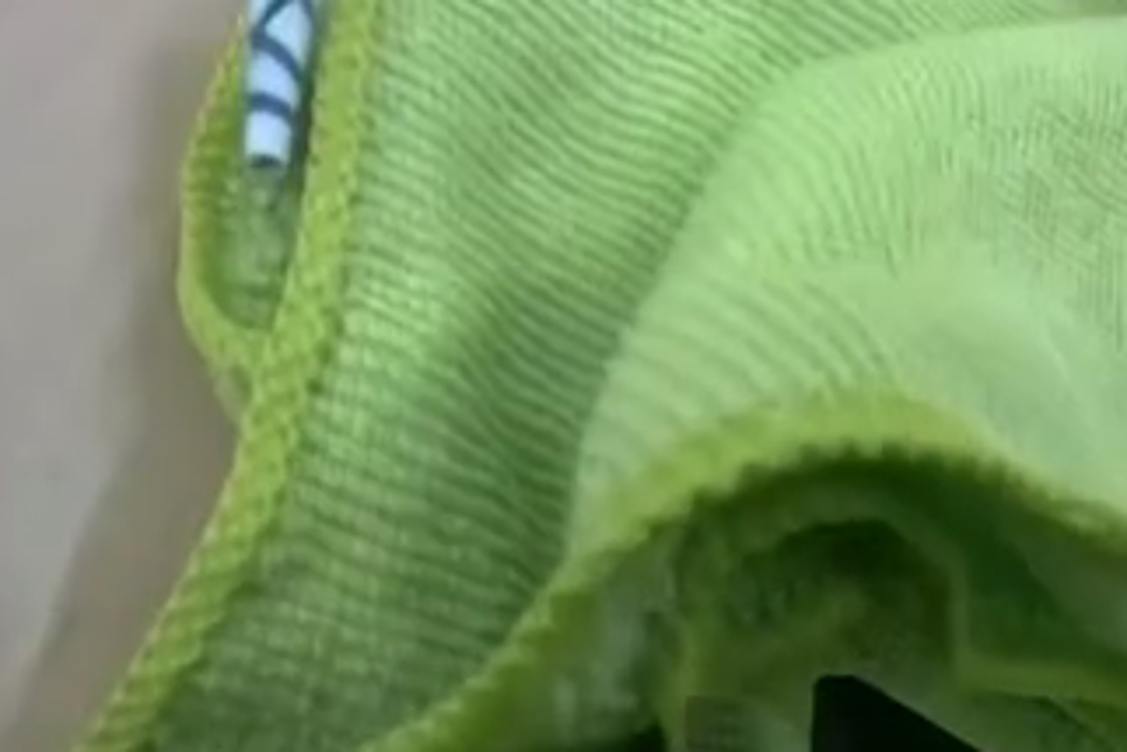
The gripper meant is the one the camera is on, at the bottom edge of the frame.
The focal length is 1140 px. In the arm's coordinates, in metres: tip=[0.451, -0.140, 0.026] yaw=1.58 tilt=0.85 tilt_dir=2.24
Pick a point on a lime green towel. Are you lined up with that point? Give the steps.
Lime green towel: pixel (775, 316)
Where the gripper would land if lowered vertically: (744, 722)
Gap right in the picture: about -0.019 m (measured parallel to the ground, though from here the point appears right of the landing spot)
Gap up in the picture: about 0.031 m
Picture right, in the arm's axes = (cos(yaw), sin(yaw)) = (cos(1.58), sin(1.58)) = (-0.009, 1.000)
Picture up, in the arm's axes = (-sin(yaw), cos(yaw)) = (-1.000, -0.009)
Move = gap right * picture right + gap up * picture up = -0.019 * (-0.009, 1.000) + 0.031 * (-1.000, -0.009) = (-0.031, -0.019) m
Goal = tip + move = (0.451, -0.140) + (-0.031, -0.019) = (0.420, -0.159) m
Distance to move = sqrt((-0.031)^2 + (-0.019)^2) = 0.036 m
Lined up (within 0.02 m)? 0.036 >= 0.02, so no
